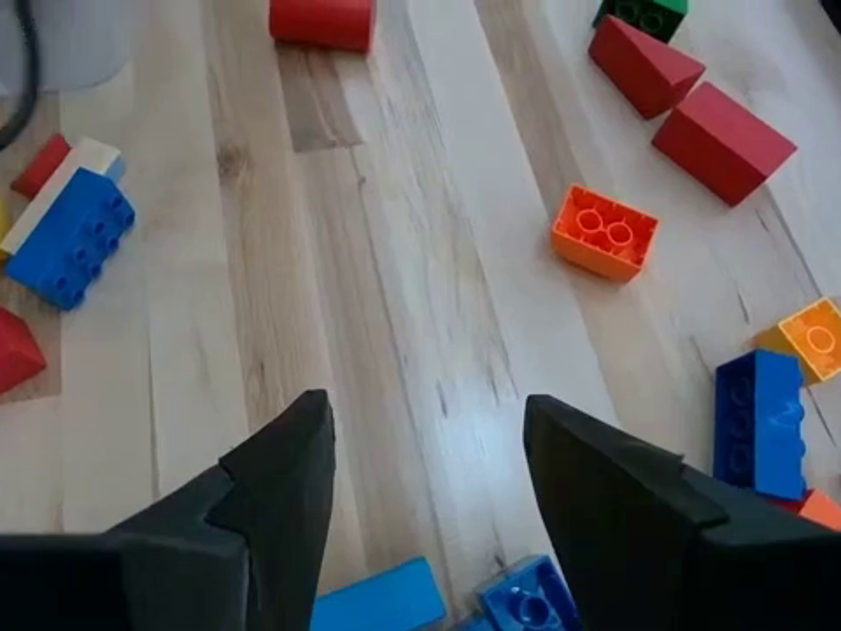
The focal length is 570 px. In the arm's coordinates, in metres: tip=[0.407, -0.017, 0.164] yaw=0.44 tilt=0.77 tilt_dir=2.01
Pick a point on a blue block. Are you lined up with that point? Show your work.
Blue block: at (55, 263)
Where the gripper would land, going straight down: (402, 504)
Error right in the image ≈ -0.166 m
Error up in the image ≈ 0.103 m
Image right, in the arm's axes = (cos(yaw), sin(yaw)) = (cos(0.44), sin(0.44)) = (0.905, 0.426)
Image up, in the arm's axes = (-sin(yaw), cos(yaw)) = (-0.426, 0.905)
Move = error right × image right + error up × image up = -0.166 × (0.905, 0.426) + 0.103 × (-0.426, 0.905) = (-0.194, 0.022) m
New position = tip + move = (0.407, -0.017) + (-0.194, 0.022) = (0.213, 0.005) m
Length of the move = √((-0.194)² + 0.022²) = 0.195 m
Lined up (within 0.02 m)? 0.195 ≥ 0.02, so no
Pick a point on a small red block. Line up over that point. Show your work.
Small red block: at (656, 72)
Where the gripper would land, going straight down: (402, 504)
Error right in the image ≈ 0.143 m
Error up in the image ≈ 0.229 m
Image right, in the arm's axes = (cos(yaw), sin(yaw)) = (cos(0.44), sin(0.44)) = (0.905, 0.426)
Image up, in the arm's axes = (-sin(yaw), cos(yaw)) = (-0.426, 0.905)
Move = error right × image right + error up × image up = 0.143 × (0.905, 0.426) + 0.229 × (-0.426, 0.905) = (0.032, 0.268) m
New position = tip + move = (0.407, -0.017) + (0.032, 0.268) = (0.439, 0.251) m
Length of the move = √(0.032² + 0.268²) = 0.270 m
Lined up before moving (within 0.02 m)? 0.270 ≥ 0.02, so no
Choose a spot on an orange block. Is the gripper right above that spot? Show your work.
Orange block: at (605, 230)
Where the gripper would land, going straight down: (402, 504)
Error right in the image ≈ 0.103 m
Error up in the image ≈ 0.132 m
Image right, in the arm's axes = (cos(yaw), sin(yaw)) = (cos(0.44), sin(0.44)) = (0.905, 0.426)
Image up, in the arm's axes = (-sin(yaw), cos(yaw)) = (-0.426, 0.905)
Move = error right × image right + error up × image up = 0.103 × (0.905, 0.426) + 0.132 × (-0.426, 0.905) = (0.037, 0.163) m
New position = tip + move = (0.407, -0.017) + (0.037, 0.163) = (0.444, 0.146) m
Length of the move = √(0.037² + 0.163²) = 0.167 m
Lined up (within 0.02 m)? 0.167 ≥ 0.02, so no
